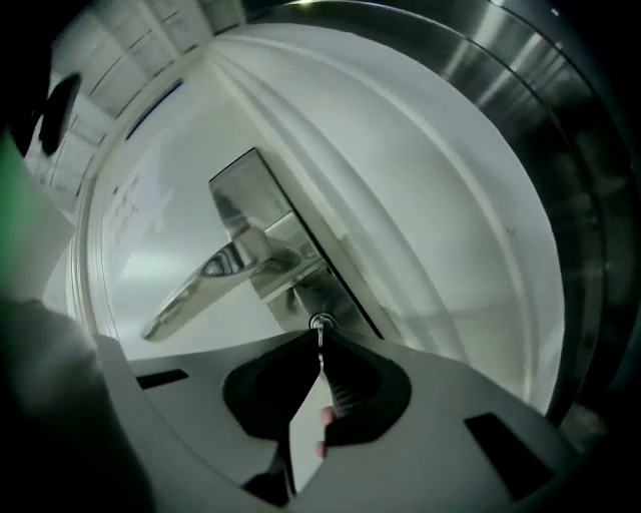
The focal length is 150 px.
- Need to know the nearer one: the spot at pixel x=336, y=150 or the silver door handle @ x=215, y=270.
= silver door handle @ x=215, y=270
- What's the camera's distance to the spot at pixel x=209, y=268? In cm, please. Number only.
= 6.8
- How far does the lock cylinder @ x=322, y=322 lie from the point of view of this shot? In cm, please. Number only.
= 11.6
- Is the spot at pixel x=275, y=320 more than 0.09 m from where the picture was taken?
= yes
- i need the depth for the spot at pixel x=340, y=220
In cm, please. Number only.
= 10.4
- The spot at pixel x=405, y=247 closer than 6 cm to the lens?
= no
